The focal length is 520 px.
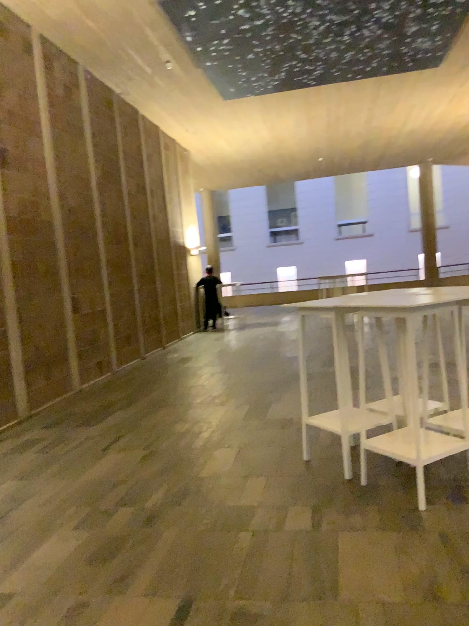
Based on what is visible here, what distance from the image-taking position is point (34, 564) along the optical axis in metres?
2.74

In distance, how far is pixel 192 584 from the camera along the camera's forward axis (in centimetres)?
244

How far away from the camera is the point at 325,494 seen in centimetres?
328

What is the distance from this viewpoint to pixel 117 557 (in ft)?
8.96

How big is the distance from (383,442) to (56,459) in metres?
2.71

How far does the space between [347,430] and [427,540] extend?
3.18ft

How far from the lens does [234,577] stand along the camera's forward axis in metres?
2.46

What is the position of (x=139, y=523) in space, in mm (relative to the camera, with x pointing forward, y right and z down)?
(3086, -560, 1290)

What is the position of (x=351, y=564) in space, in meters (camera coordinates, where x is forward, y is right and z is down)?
(2.46, 0.56, 1.22)

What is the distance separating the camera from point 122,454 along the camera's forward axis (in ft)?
14.3

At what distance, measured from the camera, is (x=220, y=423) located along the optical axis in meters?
4.97

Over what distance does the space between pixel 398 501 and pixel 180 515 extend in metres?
1.30

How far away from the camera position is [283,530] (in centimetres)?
286

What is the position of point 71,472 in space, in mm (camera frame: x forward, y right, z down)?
(4059, -1271, 1295)

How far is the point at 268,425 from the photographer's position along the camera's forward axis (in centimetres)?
476
